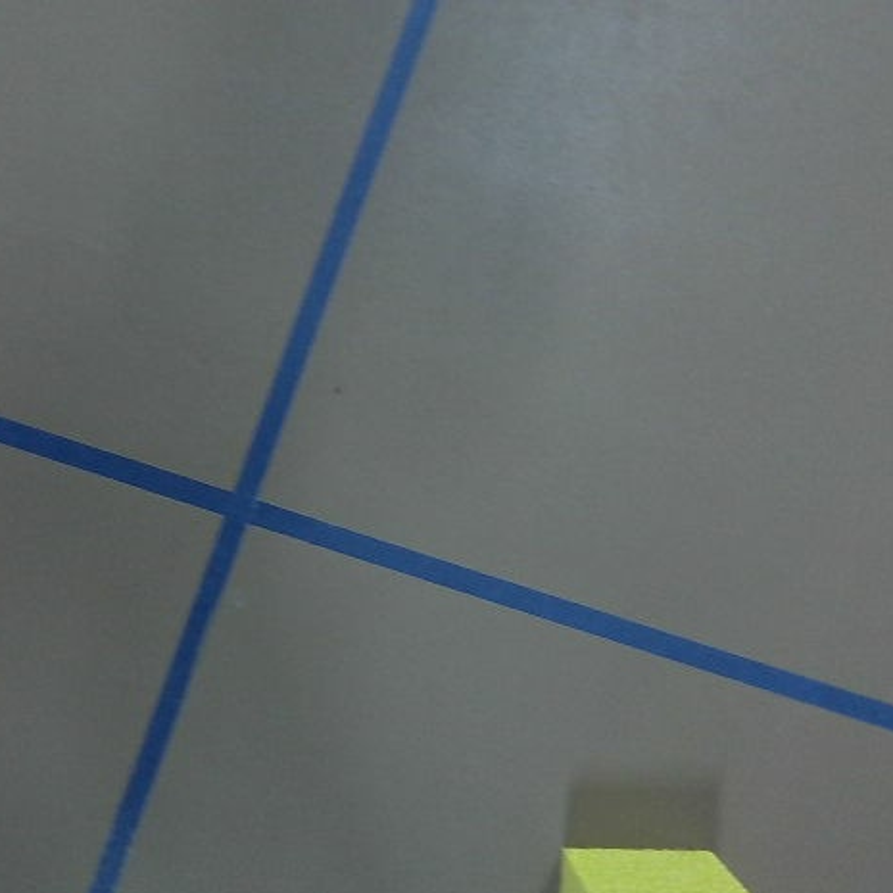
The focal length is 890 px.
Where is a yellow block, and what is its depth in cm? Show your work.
Location: (609, 884)
Edge pixels: (561, 885), (740, 885)
Span in the image = 740 - 561 = 179 px
Physical span ≈ 6.8 cm
Distance from the camera = focal length × physical span / span in the image = 890 × 6.8 / 179 = 33.8 cm
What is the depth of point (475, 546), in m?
0.361
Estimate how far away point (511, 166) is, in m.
0.361
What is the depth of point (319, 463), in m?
0.360
